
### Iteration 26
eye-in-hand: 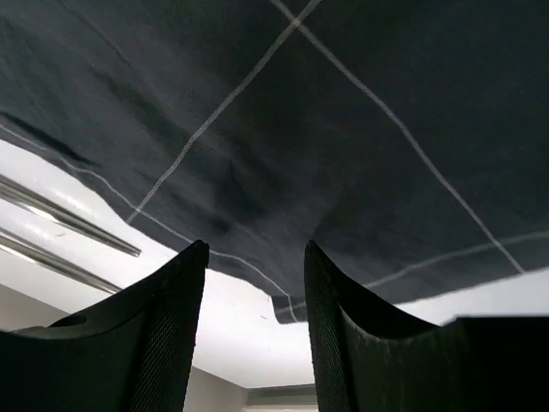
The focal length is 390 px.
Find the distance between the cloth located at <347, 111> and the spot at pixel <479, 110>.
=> 31 mm
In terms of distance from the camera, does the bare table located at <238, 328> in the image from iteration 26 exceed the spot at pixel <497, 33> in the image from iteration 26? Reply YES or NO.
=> YES
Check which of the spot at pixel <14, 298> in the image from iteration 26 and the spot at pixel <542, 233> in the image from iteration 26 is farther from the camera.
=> the spot at pixel <14, 298> in the image from iteration 26

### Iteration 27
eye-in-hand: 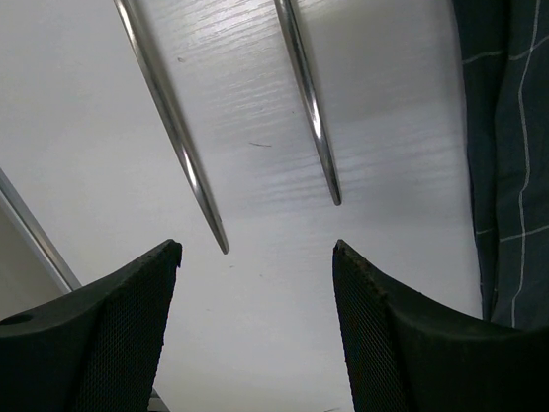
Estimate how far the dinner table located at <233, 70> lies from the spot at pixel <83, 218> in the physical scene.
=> 147 mm
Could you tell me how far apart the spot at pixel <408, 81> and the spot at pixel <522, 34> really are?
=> 44 mm
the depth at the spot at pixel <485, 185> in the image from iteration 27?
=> 184 mm
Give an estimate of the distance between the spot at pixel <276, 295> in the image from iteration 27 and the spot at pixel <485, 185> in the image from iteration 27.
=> 142 mm

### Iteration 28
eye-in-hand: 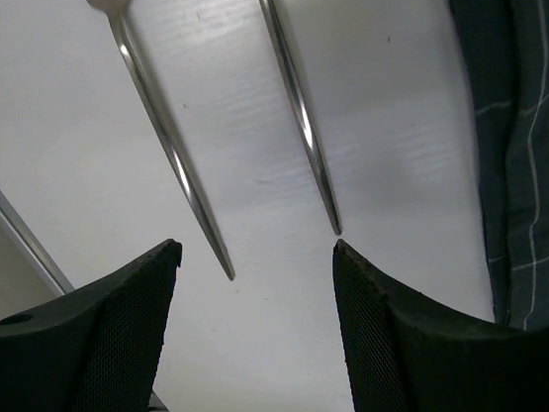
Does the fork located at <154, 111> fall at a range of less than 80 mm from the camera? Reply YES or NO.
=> NO
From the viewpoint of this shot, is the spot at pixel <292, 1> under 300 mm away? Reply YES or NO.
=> YES
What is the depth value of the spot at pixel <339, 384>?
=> 301 mm
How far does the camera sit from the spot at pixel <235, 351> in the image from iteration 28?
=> 300 mm
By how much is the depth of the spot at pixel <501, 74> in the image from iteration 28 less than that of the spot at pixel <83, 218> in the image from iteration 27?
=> 97 mm
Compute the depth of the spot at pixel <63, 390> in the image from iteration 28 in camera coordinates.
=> 69 mm
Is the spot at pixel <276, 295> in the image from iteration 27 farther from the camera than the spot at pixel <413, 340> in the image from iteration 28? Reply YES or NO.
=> YES
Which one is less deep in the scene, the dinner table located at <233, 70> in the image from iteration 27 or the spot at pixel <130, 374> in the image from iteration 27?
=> the spot at pixel <130, 374> in the image from iteration 27
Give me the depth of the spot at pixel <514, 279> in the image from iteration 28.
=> 210 mm
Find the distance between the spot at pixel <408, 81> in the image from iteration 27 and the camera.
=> 172 mm
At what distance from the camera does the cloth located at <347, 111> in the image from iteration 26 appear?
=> 103 mm
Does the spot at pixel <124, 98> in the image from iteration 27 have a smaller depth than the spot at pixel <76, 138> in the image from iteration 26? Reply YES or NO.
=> NO
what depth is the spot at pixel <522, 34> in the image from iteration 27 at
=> 147 mm
